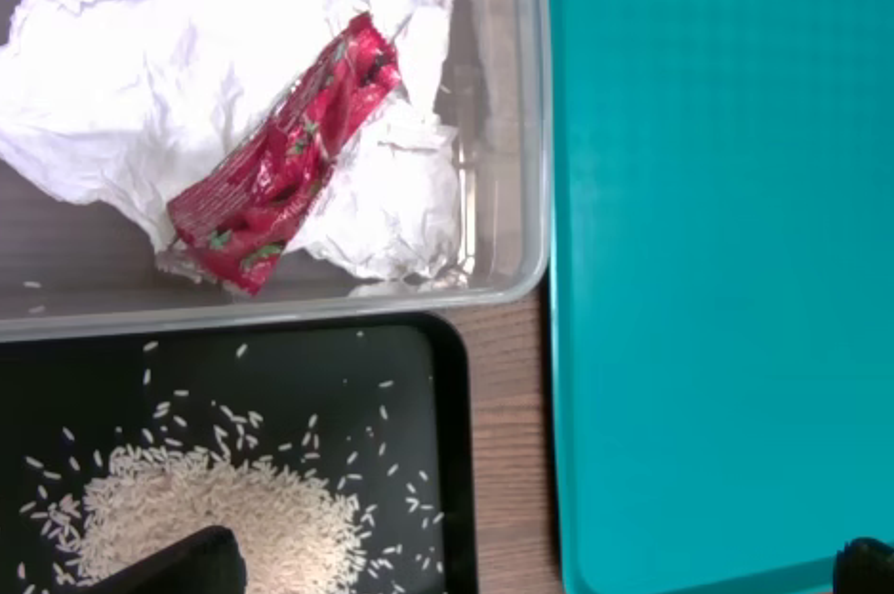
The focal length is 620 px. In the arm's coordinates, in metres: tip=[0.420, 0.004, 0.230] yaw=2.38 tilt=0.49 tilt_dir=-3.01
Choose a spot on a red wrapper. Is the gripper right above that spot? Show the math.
Red wrapper: at (237, 214)
Where the gripper would land: (394, 372)
Gap right in the picture ~ -0.065 m
Gap up in the picture ~ 0.071 m
Picture right, in the arm's axes = (cos(yaw), sin(yaw)) = (cos(2.38), sin(2.38)) = (-0.724, 0.690)
Picture up, in the arm's axes = (-sin(yaw), cos(yaw)) = (-0.690, -0.724)
Move = gap right * picture right + gap up * picture up = -0.065 * (-0.724, 0.690) + 0.071 * (-0.690, -0.724) = (-0.002, -0.096) m
New position = tip + move = (0.420, 0.004) + (-0.002, -0.096) = (0.418, -0.092) m
Distance to move = sqrt((-0.002)**2 + (-0.096)**2) = 0.096 m
Lined up (within 0.02 m)? 0.096 >= 0.02, so no
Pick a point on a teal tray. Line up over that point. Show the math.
Teal tray: at (765, 132)
Where the gripper would land: (394, 372)
Gap right in the picture ~ 0.218 m
Gap up in the picture ~ 0.141 m
Picture right, in the arm's axes = (cos(yaw), sin(yaw)) = (cos(2.38), sin(2.38)) = (-0.724, 0.690)
Picture up, in the arm's axes = (-sin(yaw), cos(yaw)) = (-0.690, -0.724)
Move = gap right * picture right + gap up * picture up = 0.218 * (-0.724, 0.690) + 0.141 * (-0.690, -0.724) = (-0.255, 0.048) m
New position = tip + move = (0.420, 0.004) + (-0.255, 0.048) = (0.165, 0.052) m
Distance to move = sqrt((-0.255)**2 + 0.048**2) = 0.259 m
Lined up before the move (within 0.02 m)? 0.259 >= 0.02, so no
